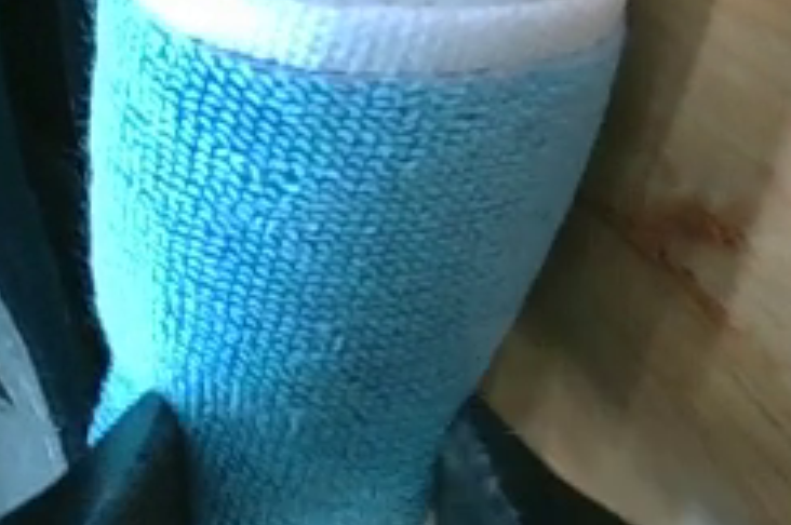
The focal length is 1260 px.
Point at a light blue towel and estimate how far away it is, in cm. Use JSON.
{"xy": [358, 14], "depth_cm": 10.2}
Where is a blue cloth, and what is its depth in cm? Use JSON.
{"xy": [316, 241], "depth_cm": 11.2}
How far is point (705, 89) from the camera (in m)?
0.114
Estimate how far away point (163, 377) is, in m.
0.128
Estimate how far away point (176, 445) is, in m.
0.128
